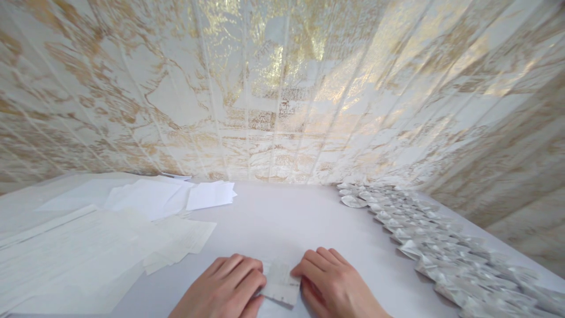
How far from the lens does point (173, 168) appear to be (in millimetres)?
412

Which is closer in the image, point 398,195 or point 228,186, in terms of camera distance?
point 228,186

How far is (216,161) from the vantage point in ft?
1.293

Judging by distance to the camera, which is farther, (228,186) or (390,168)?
(390,168)

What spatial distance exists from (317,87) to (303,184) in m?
0.377

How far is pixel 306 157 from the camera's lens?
1.314 feet

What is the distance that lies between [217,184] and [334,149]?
14.68 inches

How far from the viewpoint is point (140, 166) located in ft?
1.343

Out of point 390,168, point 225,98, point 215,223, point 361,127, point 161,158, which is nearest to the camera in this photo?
point 225,98

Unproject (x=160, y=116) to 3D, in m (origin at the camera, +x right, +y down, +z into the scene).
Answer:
(-0.261, -0.126, 0.297)

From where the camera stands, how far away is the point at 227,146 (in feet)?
1.157

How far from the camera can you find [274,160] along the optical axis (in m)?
0.402

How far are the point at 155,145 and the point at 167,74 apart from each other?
0.699 ft

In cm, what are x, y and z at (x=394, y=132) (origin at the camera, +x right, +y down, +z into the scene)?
(30.3, -10.4, 37.5)

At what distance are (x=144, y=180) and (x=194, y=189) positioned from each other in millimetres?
141

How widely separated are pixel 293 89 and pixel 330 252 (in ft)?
1.272

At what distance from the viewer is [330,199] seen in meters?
0.439

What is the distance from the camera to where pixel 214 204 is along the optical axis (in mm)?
356

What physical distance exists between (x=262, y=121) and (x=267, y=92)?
0.073 m

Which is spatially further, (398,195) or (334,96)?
(398,195)

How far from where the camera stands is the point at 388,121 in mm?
341

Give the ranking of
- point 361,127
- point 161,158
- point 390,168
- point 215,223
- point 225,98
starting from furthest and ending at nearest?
point 390,168
point 161,158
point 361,127
point 215,223
point 225,98

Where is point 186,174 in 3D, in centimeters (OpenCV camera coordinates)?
(-30.0, 5.5, 43.6)
